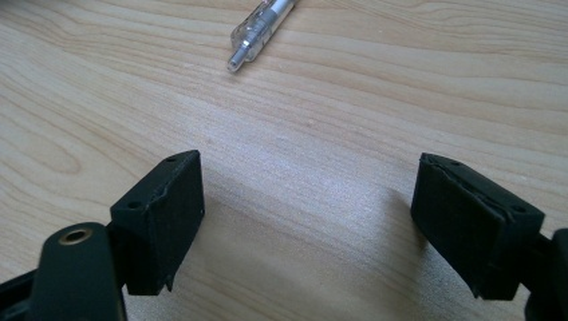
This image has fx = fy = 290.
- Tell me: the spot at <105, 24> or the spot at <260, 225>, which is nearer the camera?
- the spot at <260, 225>
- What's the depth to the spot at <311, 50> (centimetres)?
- 14.0 cm
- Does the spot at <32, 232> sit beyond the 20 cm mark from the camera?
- no
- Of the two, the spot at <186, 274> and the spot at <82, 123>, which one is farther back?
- the spot at <82, 123>
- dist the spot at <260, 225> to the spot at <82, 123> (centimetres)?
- 8.6 cm
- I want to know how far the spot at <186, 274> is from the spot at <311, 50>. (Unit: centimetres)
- 11.1 cm
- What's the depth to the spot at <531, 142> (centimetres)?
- 11.6 cm
